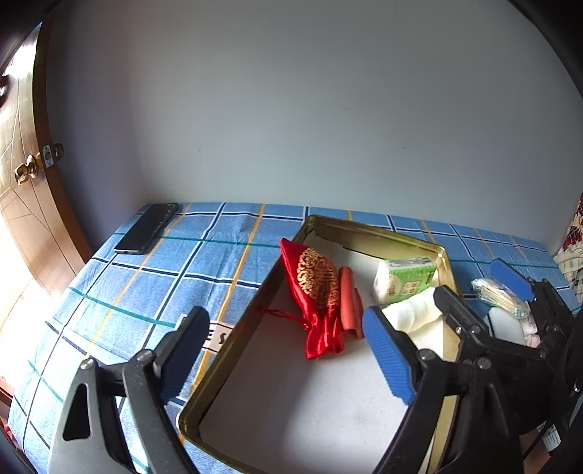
Input: In three-dimensional space, how far apart are the black phone at (146, 233) and the blue checked tablecloth at (146, 288)? [centimetres] Roughly is fine.
Output: 13 cm.
Input: Could you check which is nearer to the camera, the roll at (412, 315) or the black phone at (146, 233)?
Output: The roll.
Input: i need the depth for the surface at (311, 199)
[centimetres] Roughly is fine.
Output: 40 cm.
Input: what is distance of the blue checked tablecloth at (146, 288) to the camera
[centimetres] Roughly is fine.
Output: 25 cm.
Input: Depth of the surface at (140, 291) from the viewer? [centimetres] Roughly is fine.
Output: 25 cm.
Input: Which is at less depth: the surface at (397, 129) or the surface at (175, 185)?
Output: The surface at (397, 129).
Input: In this picture, how far from the camera is the surface at (331, 377)? [centimetres] Roughly is fine.
Output: 17 cm.
